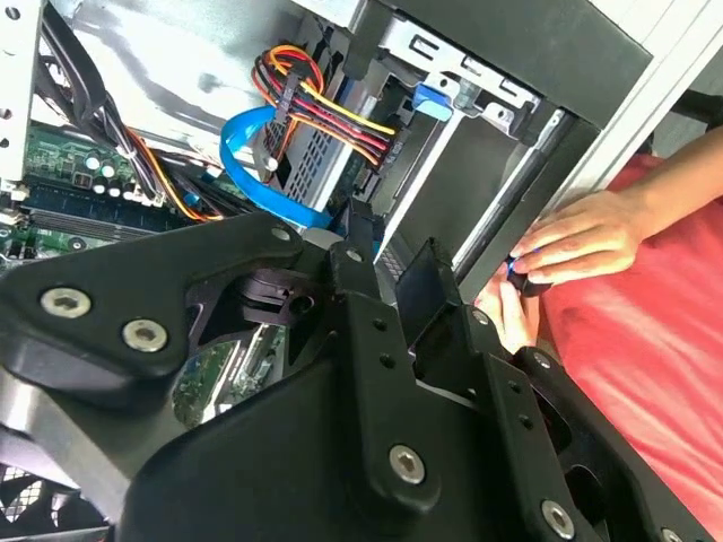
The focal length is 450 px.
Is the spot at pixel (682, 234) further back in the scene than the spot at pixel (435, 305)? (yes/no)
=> Yes
